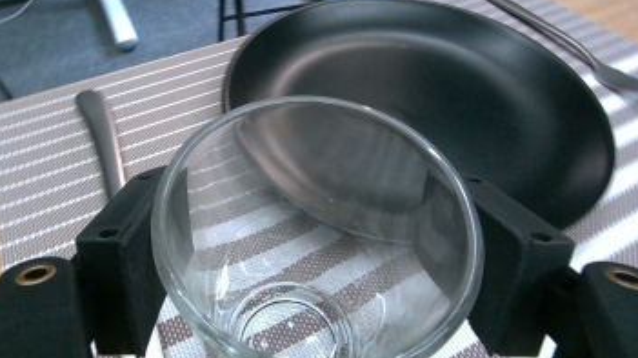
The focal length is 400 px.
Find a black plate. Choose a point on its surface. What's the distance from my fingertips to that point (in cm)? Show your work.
Where the fingertips would meet: at (300, 208), depth: about 11.4 cm
Black plate: at (464, 80), depth: about 25.6 cm
Ahead = object depth - fingertip depth = 25.6 - 11.4 = 14.2 cm
Right of the fingertips: about 11.9 cm
Down from the fingertips: about -7.3 cm
Straight-line distance = sqrt(ahead^2 + right^2 + down^2) = sqrt(14.2^2 + 11.9^2 + (-7.3)^2) = 19.9 cm
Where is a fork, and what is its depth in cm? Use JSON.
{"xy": [609, 75], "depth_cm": 27.3}
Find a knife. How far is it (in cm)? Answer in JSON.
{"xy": [104, 135], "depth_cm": 23.6}
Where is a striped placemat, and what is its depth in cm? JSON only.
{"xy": [46, 173], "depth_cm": 22.6}
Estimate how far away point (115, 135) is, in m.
0.237
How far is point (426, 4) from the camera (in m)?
0.275
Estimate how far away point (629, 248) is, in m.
0.195
